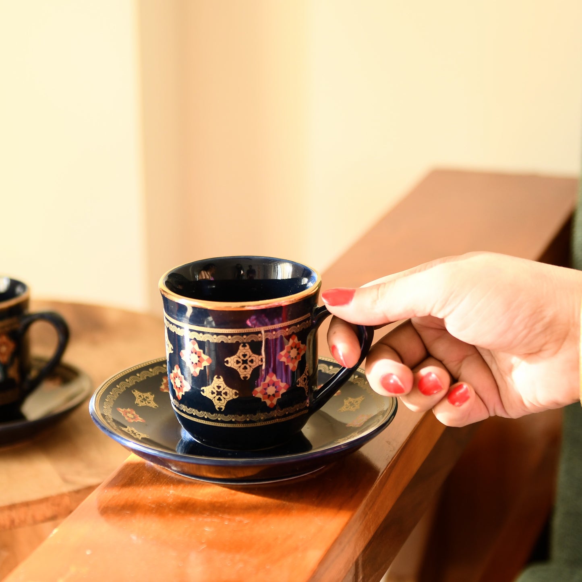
### Report the longest visible dimension of the gold rim at pixel (238, 304).
[A] 70 millimeters
[B] 37 millimeters
[A] 70 millimeters

### Give the depth of the teacup at pixel (247, 349) relative to the camera.
[A] 483 millimeters
[B] 1023 millimeters
[A] 483 millimeters

### Find the distance between the gold rim at pixel (238, 304) and the camera.
[A] 472 millimeters
[B] 247 millimeters
[A] 472 millimeters

